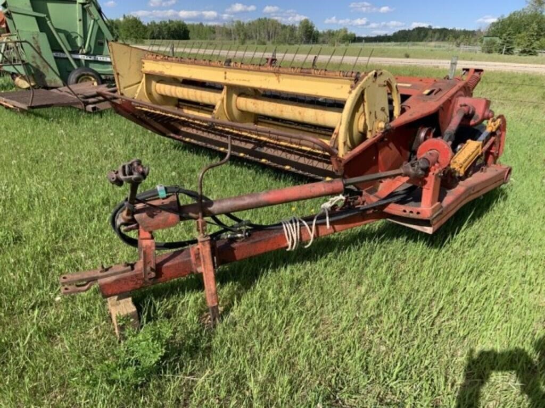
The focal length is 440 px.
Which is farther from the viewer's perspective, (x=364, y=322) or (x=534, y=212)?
(x=534, y=212)

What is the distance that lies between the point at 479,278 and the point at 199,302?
2.11 m

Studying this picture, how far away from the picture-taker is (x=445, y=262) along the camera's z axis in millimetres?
3547

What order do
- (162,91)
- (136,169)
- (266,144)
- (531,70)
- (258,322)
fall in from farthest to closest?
1. (531,70)
2. (162,91)
3. (266,144)
4. (258,322)
5. (136,169)

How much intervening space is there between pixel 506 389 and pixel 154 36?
4714cm

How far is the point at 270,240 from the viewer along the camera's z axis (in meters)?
2.89

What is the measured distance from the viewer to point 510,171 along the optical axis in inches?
170

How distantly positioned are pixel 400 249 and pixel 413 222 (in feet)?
1.62

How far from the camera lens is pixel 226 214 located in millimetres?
2684

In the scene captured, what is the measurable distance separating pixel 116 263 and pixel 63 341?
90 centimetres

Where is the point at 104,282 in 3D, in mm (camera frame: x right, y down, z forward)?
(-936, 438, 2426)

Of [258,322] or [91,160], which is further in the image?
[91,160]

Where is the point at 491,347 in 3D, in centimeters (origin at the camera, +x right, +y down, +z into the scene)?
(134, 88, 265)

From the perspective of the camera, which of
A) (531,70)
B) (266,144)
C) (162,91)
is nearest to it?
(266,144)

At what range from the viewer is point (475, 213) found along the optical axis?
14.8ft

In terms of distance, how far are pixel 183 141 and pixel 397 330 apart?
355cm

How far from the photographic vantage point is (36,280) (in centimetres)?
310

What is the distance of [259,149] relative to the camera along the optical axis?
4449 millimetres

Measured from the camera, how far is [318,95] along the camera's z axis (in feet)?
11.9

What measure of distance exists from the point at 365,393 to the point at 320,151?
2005 mm

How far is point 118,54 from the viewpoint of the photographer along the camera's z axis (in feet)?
16.1

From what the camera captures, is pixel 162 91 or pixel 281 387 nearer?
pixel 281 387

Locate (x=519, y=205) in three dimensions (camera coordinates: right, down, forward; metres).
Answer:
(2.63, 0.02, 4.65)
